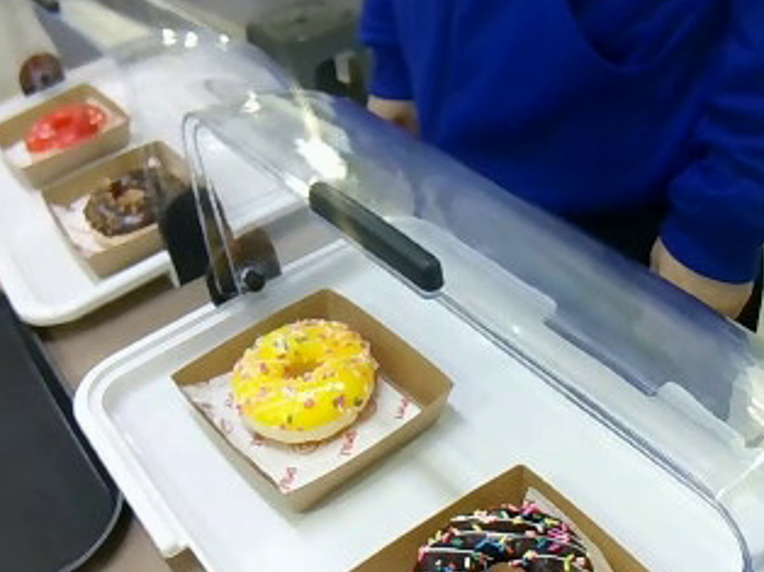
Tell me the width of the yellow donut in the real world. I need it in centimeters. Answer: 9.2 centimetres
For this image, determine the depth of the yellow donut. I need it in centimeters. Answer: 54.9 centimetres
